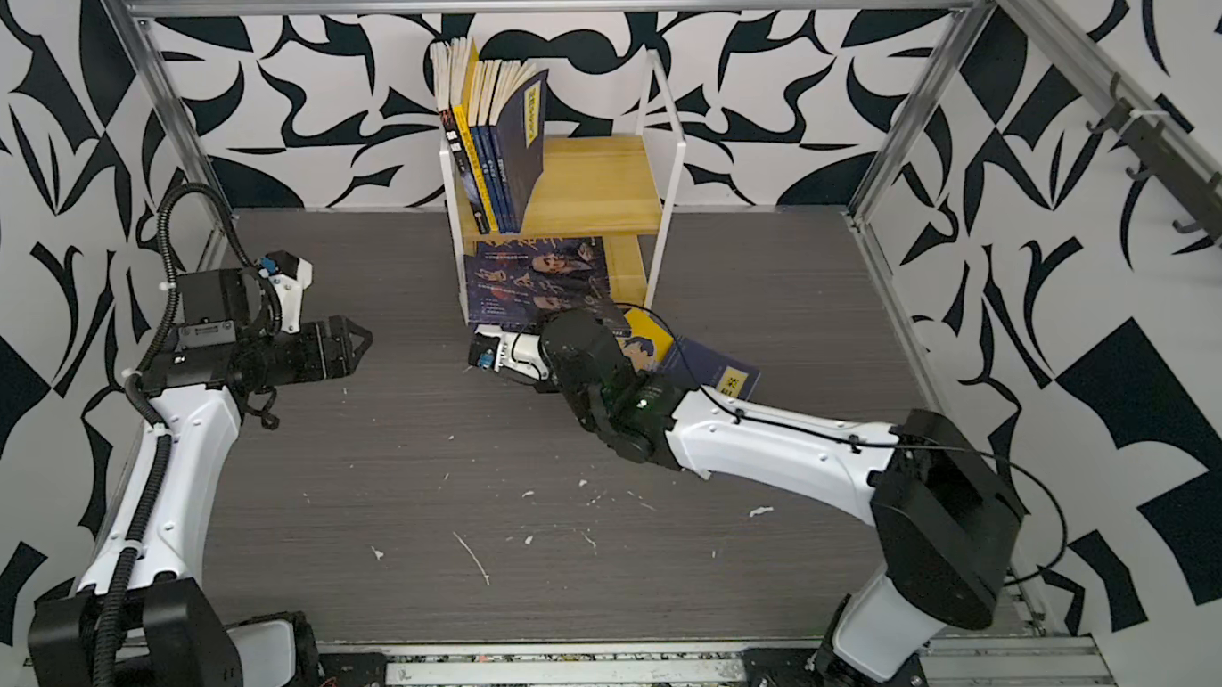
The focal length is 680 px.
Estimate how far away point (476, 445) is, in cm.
94.7
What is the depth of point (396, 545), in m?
0.86
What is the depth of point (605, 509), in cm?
89.5
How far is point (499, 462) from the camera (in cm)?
93.6
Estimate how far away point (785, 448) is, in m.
0.53
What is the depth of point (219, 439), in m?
0.54
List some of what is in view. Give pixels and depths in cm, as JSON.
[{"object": "blue book", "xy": [495, 98], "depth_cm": 82.0}, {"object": "large yellow book", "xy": [463, 110], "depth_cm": 78.5}, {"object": "black standing book on shelf", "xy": [446, 86], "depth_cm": 79.2}]
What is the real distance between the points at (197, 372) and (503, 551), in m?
0.47
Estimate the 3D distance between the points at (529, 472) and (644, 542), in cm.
17.4
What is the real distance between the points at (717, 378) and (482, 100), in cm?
52.3
